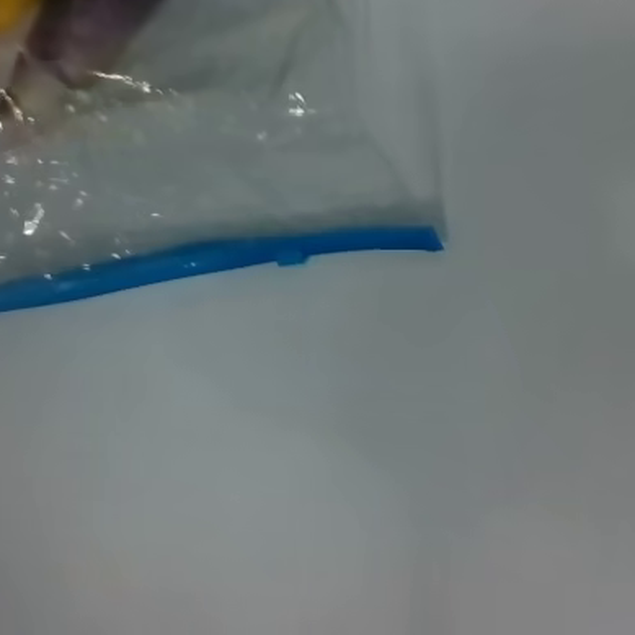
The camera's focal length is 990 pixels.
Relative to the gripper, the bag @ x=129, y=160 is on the left.
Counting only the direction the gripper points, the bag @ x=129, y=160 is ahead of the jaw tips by 10.0 in.
